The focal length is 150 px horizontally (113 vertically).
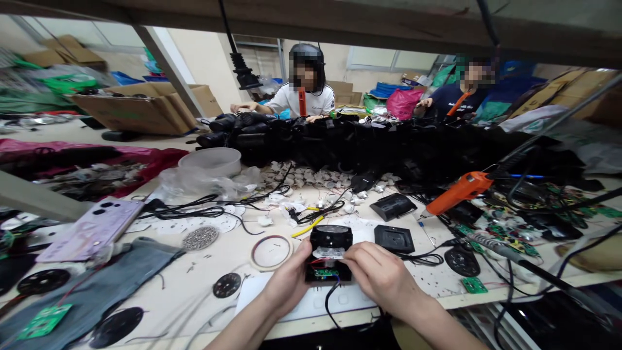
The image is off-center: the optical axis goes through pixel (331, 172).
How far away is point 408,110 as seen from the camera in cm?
220.4

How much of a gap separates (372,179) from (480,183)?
260 millimetres

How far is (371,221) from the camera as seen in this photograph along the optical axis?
1.430ft

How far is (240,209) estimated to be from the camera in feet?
1.418

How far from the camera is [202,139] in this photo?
0.642 meters

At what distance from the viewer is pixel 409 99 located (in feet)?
6.725

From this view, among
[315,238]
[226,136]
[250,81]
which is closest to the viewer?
[250,81]

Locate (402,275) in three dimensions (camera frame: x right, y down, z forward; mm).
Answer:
(91, 174, 197)

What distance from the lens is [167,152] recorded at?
54.7cm

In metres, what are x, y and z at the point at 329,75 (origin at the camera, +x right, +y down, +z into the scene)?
(-0.017, -2.157, 2.542)

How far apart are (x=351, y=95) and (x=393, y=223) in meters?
2.955

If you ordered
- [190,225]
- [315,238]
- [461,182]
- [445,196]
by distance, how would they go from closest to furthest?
1. [315,238]
2. [461,182]
3. [445,196]
4. [190,225]

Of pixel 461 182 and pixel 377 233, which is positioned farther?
pixel 377 233

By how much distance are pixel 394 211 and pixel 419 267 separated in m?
0.167

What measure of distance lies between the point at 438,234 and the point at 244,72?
0.588m

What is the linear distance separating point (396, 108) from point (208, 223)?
2576mm

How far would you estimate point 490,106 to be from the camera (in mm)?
2204

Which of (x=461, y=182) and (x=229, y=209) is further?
(x=229, y=209)

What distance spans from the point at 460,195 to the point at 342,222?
280 millimetres

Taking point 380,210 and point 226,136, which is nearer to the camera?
point 380,210

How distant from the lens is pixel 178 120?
28.69 inches

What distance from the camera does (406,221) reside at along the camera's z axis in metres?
0.444

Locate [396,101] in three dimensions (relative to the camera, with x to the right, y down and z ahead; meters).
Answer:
(0.904, -1.316, 2.118)
